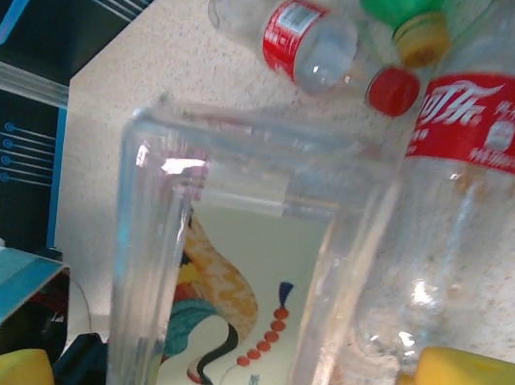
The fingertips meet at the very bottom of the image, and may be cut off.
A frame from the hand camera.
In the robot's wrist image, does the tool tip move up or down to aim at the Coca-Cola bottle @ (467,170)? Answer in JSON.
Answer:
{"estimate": "up"}
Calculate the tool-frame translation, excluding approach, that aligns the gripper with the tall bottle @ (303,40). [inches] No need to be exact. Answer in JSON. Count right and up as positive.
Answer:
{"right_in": 2, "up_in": 3}
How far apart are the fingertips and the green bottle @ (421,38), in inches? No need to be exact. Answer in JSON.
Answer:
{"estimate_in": 9}
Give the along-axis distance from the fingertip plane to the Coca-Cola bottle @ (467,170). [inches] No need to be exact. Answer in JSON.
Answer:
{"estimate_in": 5}
